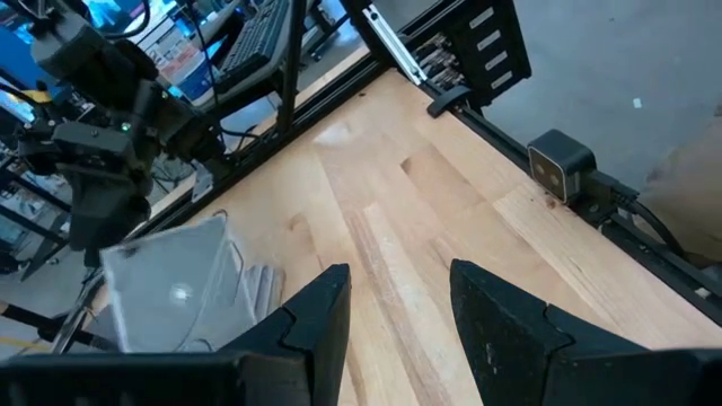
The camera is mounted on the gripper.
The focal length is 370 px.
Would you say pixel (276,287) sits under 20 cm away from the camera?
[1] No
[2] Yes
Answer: [1] No
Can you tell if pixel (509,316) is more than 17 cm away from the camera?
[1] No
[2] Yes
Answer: [1] No
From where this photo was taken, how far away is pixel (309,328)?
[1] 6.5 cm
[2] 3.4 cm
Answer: [1] 6.5 cm
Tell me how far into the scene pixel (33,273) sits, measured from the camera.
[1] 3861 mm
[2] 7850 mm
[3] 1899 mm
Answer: [1] 3861 mm
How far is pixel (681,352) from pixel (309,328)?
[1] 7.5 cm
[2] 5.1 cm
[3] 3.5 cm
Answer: [2] 5.1 cm
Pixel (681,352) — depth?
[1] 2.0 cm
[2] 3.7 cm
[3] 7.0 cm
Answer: [2] 3.7 cm
